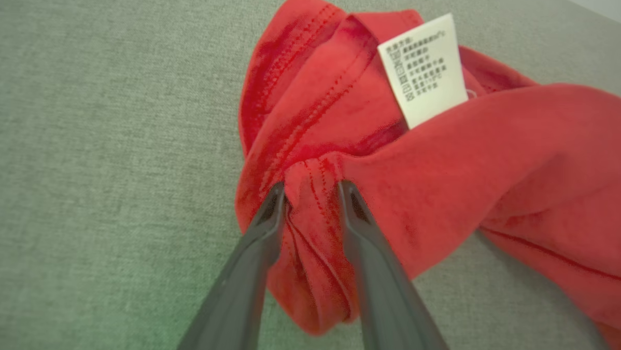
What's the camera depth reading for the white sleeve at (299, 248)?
There isn't a white sleeve in this view.
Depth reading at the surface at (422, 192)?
approx. 10.0 cm
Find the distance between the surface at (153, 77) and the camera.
approx. 11.4 cm
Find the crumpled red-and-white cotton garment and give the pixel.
(443, 166)
